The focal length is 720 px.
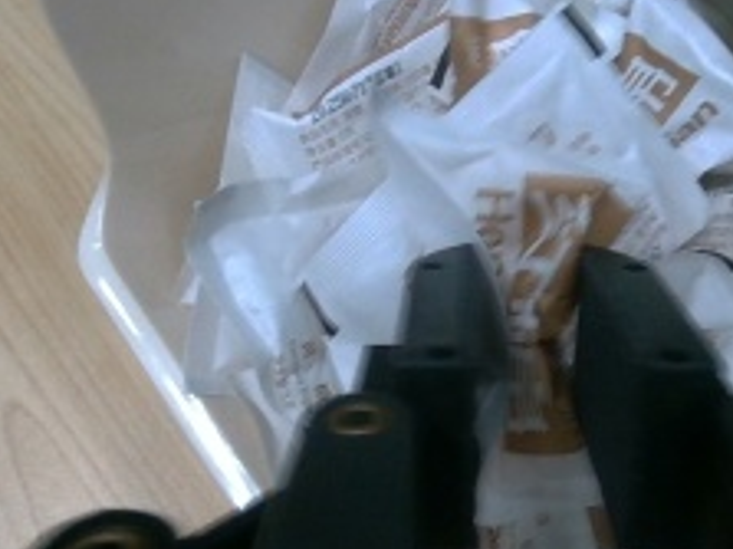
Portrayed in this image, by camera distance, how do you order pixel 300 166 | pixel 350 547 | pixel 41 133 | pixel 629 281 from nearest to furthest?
pixel 350 547
pixel 629 281
pixel 300 166
pixel 41 133

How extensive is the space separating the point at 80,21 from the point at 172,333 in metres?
0.060

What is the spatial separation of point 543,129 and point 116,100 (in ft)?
0.282

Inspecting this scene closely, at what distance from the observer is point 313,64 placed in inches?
5.55

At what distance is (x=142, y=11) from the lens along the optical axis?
0.133 metres

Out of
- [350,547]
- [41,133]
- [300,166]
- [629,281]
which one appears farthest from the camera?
[41,133]

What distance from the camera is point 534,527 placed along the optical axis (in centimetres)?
8.3

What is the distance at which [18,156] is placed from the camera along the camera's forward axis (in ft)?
0.775

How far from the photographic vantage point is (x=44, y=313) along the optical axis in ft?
0.694

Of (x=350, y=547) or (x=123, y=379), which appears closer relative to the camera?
(x=350, y=547)

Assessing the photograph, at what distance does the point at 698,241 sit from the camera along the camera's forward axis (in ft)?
0.413

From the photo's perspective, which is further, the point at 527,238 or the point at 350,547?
the point at 527,238

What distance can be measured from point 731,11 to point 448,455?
0.424 feet

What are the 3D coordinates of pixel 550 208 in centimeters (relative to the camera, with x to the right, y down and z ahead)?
(2.4, -0.9, 9.1)

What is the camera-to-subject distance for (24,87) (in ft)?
0.817

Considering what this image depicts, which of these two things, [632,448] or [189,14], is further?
[189,14]

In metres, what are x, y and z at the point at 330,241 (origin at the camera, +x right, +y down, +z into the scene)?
(-0.005, -0.005, 0.106)

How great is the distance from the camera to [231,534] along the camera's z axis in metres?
0.066

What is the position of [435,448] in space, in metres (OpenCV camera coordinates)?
(0.007, 0.018, 0.075)

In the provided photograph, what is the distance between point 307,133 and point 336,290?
39mm

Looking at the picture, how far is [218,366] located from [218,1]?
2.73 inches

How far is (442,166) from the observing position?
0.309 ft
